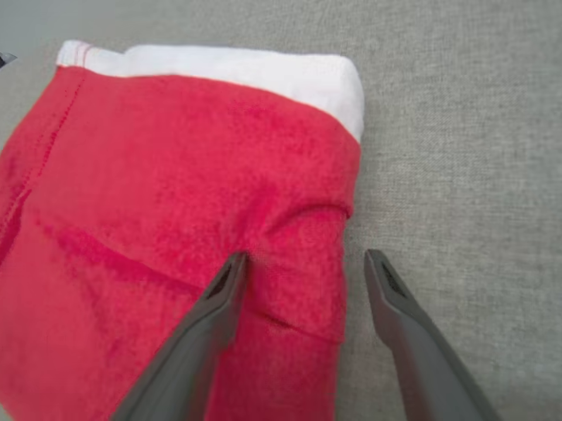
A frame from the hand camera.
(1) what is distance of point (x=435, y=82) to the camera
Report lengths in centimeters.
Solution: Its depth is about 12.0 cm.
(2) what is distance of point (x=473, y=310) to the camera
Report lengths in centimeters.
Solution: Its depth is about 8.7 cm.
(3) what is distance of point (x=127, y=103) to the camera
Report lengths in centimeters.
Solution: Its depth is about 12.8 cm.
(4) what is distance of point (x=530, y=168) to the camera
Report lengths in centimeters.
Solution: Its depth is about 9.4 cm.
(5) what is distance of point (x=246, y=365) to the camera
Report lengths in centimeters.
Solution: Its depth is about 9.2 cm.
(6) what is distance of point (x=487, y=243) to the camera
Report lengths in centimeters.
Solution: Its depth is about 9.2 cm.
